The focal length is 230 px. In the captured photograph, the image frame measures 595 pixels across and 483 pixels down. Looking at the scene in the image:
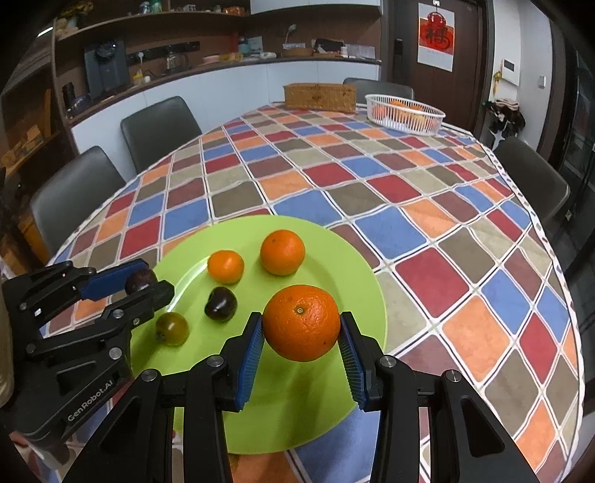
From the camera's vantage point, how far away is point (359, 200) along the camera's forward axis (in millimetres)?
296

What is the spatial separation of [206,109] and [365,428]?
147.7cm

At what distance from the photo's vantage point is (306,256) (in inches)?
8.49

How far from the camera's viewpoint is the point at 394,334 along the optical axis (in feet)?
0.560

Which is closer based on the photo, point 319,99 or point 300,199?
point 300,199

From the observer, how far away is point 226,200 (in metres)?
0.310

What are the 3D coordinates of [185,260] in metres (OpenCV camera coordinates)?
(-0.118, 0.004, 0.213)

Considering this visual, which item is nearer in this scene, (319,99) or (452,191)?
(452,191)

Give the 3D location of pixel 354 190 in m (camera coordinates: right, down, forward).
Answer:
(0.076, -0.093, 0.312)

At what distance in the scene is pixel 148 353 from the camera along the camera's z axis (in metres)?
0.146

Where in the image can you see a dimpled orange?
[302,322]

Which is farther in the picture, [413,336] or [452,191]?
[452,191]

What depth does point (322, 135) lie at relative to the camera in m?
0.486

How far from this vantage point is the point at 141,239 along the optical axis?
10.43 inches

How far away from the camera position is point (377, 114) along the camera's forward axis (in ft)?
1.869

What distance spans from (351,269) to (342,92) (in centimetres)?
71.4

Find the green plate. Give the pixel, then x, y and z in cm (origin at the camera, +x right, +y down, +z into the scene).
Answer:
(334,260), at (3.0, 0.4, 20.6)

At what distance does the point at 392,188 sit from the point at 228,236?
245 millimetres

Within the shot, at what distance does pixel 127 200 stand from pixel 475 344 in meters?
0.572
